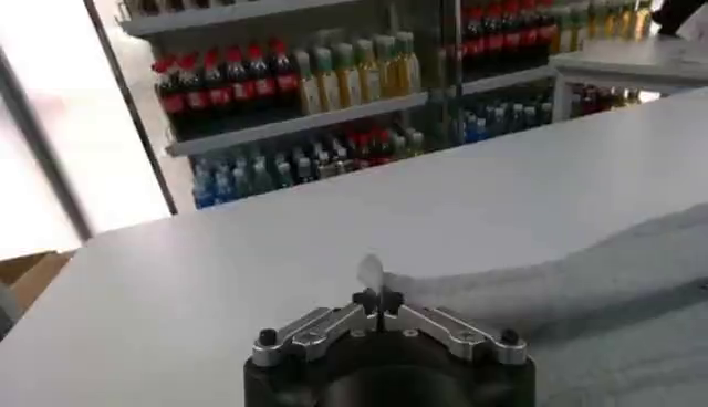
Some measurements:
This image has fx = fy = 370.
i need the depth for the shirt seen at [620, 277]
0.256 m
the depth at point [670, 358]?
0.206 m
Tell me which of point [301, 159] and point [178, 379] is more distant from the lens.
Point [301, 159]
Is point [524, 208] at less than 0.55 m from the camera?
Yes
